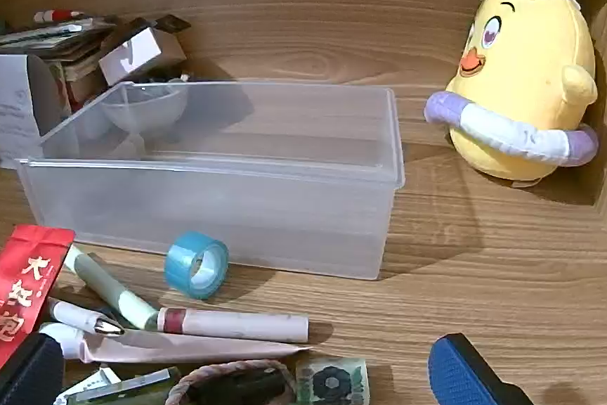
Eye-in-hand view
Splitting the photo down the middle, which half would be wrong to throw away if the blue tape roll is needed, right or left?
=> Left.
Moving sideways at a steady speed, the yellow chick plush would exit the picture slowest by heading which way, right or left?
=> Left.
Facing the camera, which way do I nudge the red tea packet at column 0, row 313 so it gets nearer the blue tape roll, my right or left?
=> Left.
Turn the image a quarter turn anticlockwise: which of the yellow chick plush or the red tea packet at column 0, row 313 is then nearer the left-hand edge?
=> The yellow chick plush.
Wiping the photo from its right edge toward its left edge, which gets reached sooner, the yellow chick plush or the red tea packet at column 0, row 313?
=> The yellow chick plush.
